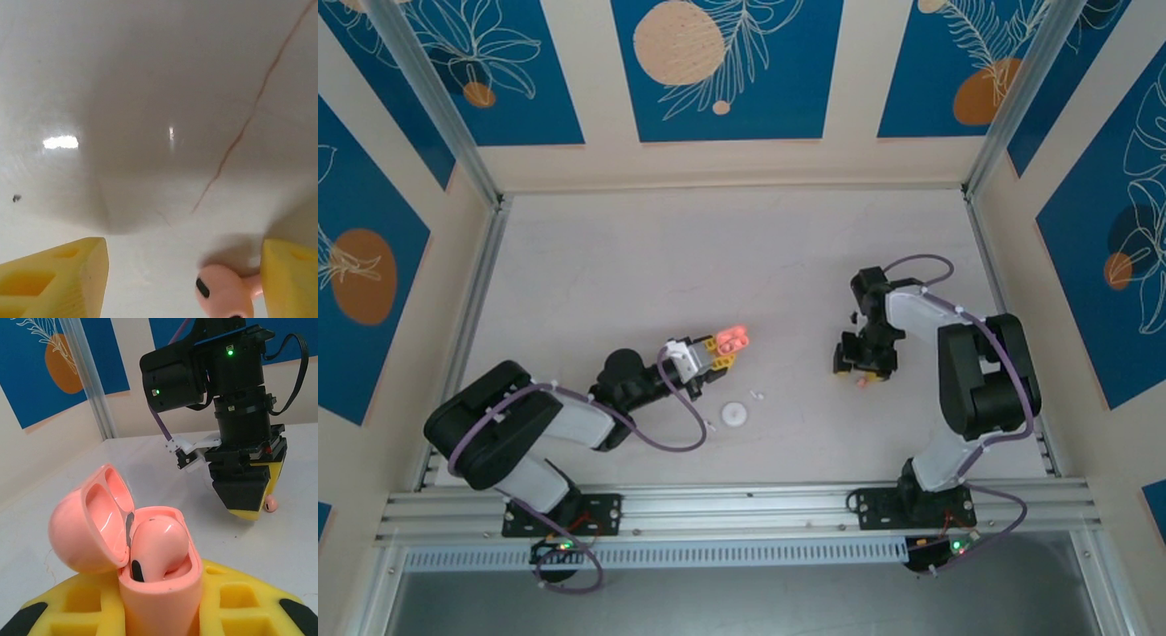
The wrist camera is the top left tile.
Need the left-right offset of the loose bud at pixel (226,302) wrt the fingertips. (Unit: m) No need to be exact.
right: 0.01
